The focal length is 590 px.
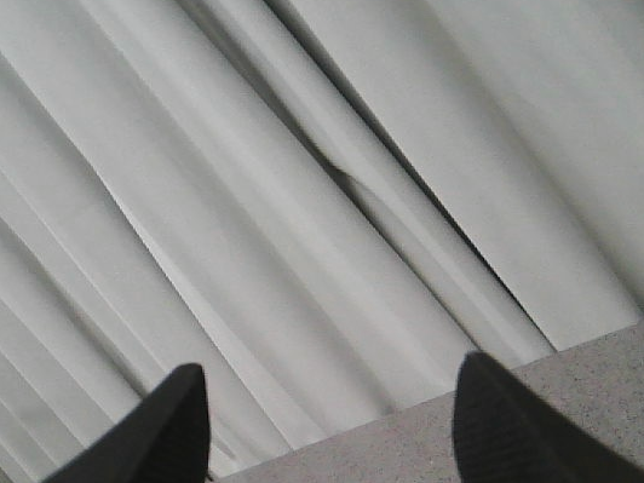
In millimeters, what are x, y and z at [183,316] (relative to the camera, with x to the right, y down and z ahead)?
(-209, 113, 899)

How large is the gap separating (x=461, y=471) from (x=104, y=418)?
3.655 ft

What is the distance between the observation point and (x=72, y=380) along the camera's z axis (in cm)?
110.3

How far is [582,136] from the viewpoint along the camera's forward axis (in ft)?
1.795

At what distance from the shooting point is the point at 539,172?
573 millimetres

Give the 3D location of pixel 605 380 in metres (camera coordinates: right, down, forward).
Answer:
(0.253, 0.124, 0.529)

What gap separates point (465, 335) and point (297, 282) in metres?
0.231

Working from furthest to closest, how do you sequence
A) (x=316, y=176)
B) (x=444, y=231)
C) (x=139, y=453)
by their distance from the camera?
(x=316, y=176), (x=444, y=231), (x=139, y=453)

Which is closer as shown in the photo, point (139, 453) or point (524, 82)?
point (139, 453)

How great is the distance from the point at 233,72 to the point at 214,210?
0.181 metres

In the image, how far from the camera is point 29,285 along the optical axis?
1.021 meters

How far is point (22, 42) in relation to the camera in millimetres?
759

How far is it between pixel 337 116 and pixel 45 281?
2.198 ft

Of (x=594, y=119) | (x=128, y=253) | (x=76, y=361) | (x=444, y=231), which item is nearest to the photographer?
(x=594, y=119)

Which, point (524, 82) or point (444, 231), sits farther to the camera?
point (444, 231)

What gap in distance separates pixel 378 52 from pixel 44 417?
39.75 inches

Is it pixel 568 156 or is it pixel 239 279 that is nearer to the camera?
pixel 568 156

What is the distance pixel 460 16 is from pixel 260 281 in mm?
406

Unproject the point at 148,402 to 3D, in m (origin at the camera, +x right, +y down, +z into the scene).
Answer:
(-0.028, 0.026, 0.096)

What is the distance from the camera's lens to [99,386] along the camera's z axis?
1047 millimetres

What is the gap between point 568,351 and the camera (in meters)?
0.611

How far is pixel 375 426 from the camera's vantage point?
778 millimetres

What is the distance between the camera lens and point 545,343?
24.84 inches
